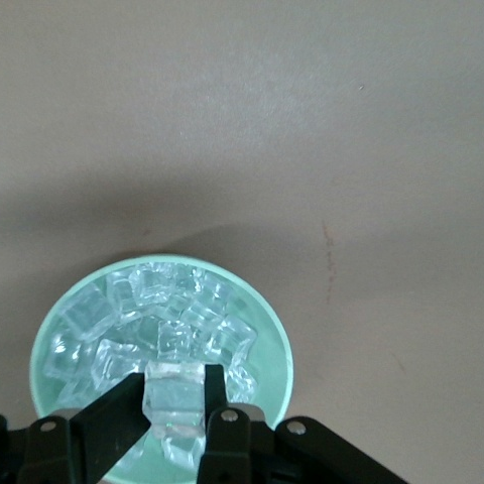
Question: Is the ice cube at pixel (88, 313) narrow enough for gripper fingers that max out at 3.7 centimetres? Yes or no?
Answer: yes

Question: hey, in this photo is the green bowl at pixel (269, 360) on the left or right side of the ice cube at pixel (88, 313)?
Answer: right

